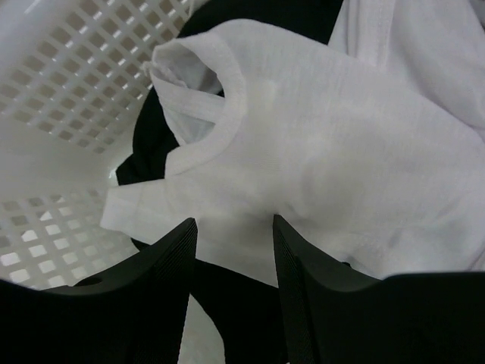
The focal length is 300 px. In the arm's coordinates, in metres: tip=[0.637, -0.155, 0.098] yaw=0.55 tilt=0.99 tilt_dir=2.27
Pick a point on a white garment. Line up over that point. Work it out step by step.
White garment: at (320, 142)
Going straight down, the gripper lands at: (240, 222)
Offset right in the image ≈ 0.044 m
Offset up in the image ≈ 0.037 m
Image right, in the arm's axes = (cos(yaw), sin(yaw)) = (cos(0.55), sin(0.55)) = (0.853, 0.523)
Image up, in the arm's axes = (-sin(yaw), cos(yaw)) = (-0.523, 0.853)
Move = offset right × image right + offset up × image up = 0.044 × (0.853, 0.523) + 0.037 × (-0.523, 0.853) = (0.018, 0.055) m
New position = tip + move = (0.637, -0.155) + (0.018, 0.055) = (0.655, -0.100) m
Length of the move = √(0.018² + 0.055²) = 0.058 m
Lined up before moving (within 0.02 m)? 0.058 ≥ 0.02, so no
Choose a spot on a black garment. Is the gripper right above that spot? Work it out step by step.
Black garment: at (241, 305)
Going straight down, the gripper lands at: (240, 222)
Offset right in the image ≈ -0.006 m
Offset up in the image ≈ -0.050 m
Image right, in the arm's axes = (cos(yaw), sin(yaw)) = (cos(0.55), sin(0.55)) = (0.853, 0.523)
Image up, in the arm's axes = (-sin(yaw), cos(yaw)) = (-0.523, 0.853)
Move = offset right × image right + offset up × image up = -0.006 × (0.853, 0.523) + (-0.050) × (-0.523, 0.853) = (0.021, -0.046) m
New position = tip + move = (0.637, -0.155) + (0.021, -0.046) = (0.658, -0.201) m
Length of the move = √(0.021² + (-0.046)²) = 0.051 m
Lined up (within 0.02 m)? 0.051 ≥ 0.02, so no
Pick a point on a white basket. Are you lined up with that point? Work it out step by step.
White basket: at (74, 86)
Going straight down, the gripper lands at: (240, 222)
Offset right in the image ≈ -0.088 m
Offset up in the image ≈ 0.078 m
Image right, in the arm's axes = (cos(yaw), sin(yaw)) = (cos(0.55), sin(0.55)) = (0.853, 0.523)
Image up, in the arm's axes = (-sin(yaw), cos(yaw)) = (-0.523, 0.853)
Move = offset right × image right + offset up × image up = -0.088 × (0.853, 0.523) + 0.078 × (-0.523, 0.853) = (-0.116, 0.021) m
New position = tip + move = (0.637, -0.155) + (-0.116, 0.021) = (0.521, -0.134) m
Length of the move = √((-0.116)² + 0.021²) = 0.118 m
Lined up (within 0.02 m)? 0.118 ≥ 0.02, so no
